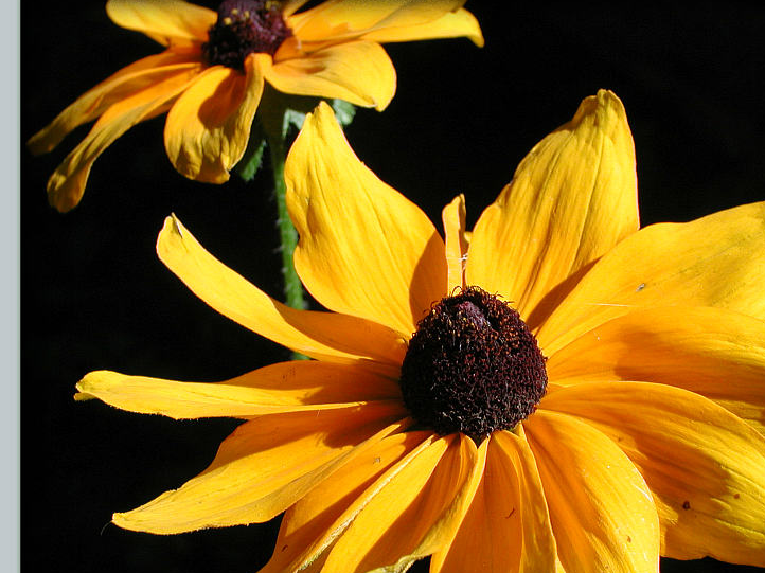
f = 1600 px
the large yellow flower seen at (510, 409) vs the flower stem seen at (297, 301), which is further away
The flower stem
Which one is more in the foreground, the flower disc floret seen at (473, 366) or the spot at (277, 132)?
The flower disc floret seen at (473, 366)
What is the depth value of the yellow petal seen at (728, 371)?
199 millimeters
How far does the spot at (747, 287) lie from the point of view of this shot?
209 millimeters
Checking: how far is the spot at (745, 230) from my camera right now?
211 millimeters
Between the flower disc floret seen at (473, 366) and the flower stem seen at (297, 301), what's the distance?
51 millimeters
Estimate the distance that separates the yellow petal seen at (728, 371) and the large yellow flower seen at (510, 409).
28 millimeters
